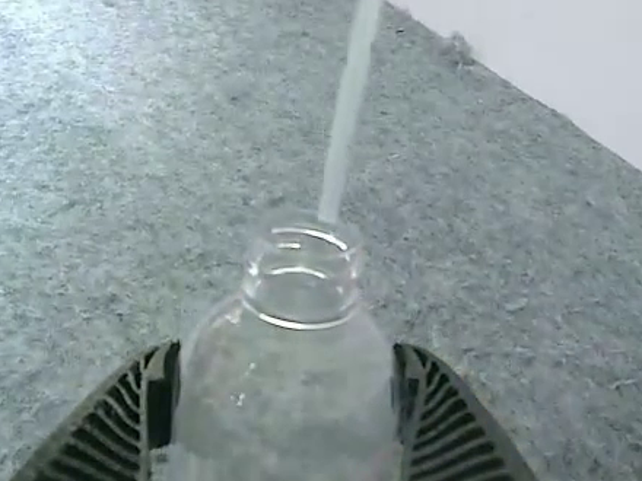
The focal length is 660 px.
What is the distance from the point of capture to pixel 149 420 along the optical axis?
4.27 inches

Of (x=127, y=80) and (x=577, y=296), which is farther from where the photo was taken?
(x=127, y=80)

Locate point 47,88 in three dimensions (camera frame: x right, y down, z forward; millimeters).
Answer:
(-167, -93, 400)

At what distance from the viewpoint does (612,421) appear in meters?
0.30

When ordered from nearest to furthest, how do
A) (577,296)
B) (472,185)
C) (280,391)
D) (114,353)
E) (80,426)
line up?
(80,426)
(280,391)
(114,353)
(577,296)
(472,185)

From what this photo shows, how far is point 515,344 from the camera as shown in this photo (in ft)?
1.05

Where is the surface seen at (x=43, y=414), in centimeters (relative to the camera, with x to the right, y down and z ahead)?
(-10.6, 6.7, 25.2)

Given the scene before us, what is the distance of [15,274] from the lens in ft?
0.97

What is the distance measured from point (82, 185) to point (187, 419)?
0.25m

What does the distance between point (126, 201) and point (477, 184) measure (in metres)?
0.21

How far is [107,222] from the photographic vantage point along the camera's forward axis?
32.9cm

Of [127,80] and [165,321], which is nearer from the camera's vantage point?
[165,321]

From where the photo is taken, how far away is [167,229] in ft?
1.09

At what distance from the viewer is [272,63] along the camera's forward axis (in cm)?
46.9

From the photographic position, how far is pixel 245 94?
436 millimetres

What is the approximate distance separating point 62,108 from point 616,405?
0.34m

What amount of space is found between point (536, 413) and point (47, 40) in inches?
14.88

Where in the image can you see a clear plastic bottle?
(277,432)
